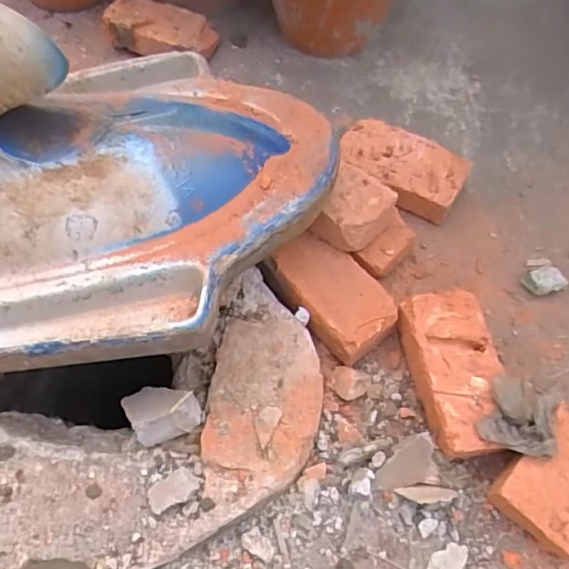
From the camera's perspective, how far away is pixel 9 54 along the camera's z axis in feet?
1.31

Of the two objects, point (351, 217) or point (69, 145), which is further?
point (351, 217)

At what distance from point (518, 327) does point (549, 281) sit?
2.52 inches

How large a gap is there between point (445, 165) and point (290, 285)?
25.6cm

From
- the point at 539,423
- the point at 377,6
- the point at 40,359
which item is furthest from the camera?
the point at 377,6

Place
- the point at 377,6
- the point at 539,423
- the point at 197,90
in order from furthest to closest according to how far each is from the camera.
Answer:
the point at 377,6 > the point at 197,90 > the point at 539,423

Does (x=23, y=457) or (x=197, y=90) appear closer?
(x=23, y=457)

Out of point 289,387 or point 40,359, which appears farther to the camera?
point 289,387

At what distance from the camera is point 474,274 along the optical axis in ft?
2.03

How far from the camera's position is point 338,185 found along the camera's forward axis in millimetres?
577

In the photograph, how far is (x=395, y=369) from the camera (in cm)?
56.1

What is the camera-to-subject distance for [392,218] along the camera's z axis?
1.960 ft

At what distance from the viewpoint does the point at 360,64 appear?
81.4cm

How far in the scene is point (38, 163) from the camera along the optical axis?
454 millimetres

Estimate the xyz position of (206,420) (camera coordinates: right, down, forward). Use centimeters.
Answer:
(-7.3, 12.7, 48.8)

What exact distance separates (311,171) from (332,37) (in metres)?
0.39

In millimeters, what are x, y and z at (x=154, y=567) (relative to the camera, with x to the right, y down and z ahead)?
(-114, 248, 459)

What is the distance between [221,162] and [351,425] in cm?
28.5

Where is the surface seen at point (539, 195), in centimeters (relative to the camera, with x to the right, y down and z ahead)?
(33.2, -11.5, 68.1)

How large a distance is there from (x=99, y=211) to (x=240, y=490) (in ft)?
0.89

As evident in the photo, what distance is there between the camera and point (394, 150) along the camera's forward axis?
649mm

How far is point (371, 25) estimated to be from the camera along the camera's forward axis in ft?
2.59

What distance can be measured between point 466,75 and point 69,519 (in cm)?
78.8
